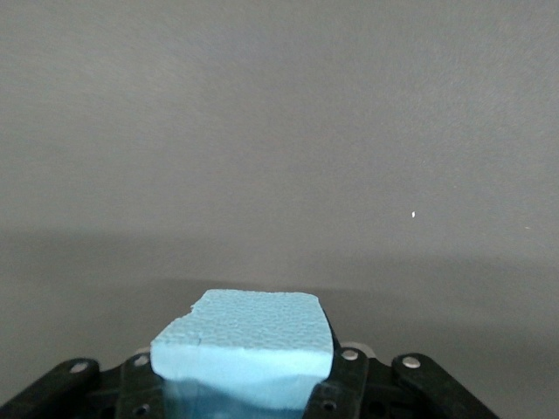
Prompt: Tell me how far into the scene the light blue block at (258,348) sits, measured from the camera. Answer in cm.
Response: Around 10.1 cm

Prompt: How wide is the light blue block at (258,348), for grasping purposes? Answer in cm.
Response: Around 5.5 cm

